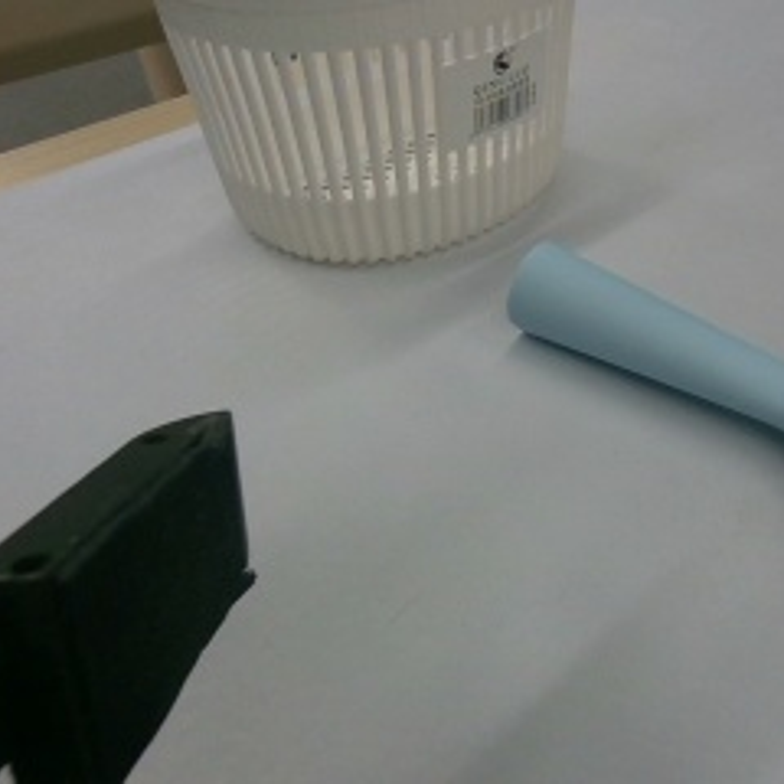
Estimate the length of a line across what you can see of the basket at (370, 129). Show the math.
Physical size ≈ 13.5 cm
Edges: (204, 132), (560, 132)
Size in the image = 560 - 204 = 356 px
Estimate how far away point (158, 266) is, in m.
0.285
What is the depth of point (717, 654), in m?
0.168
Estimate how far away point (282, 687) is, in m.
0.163
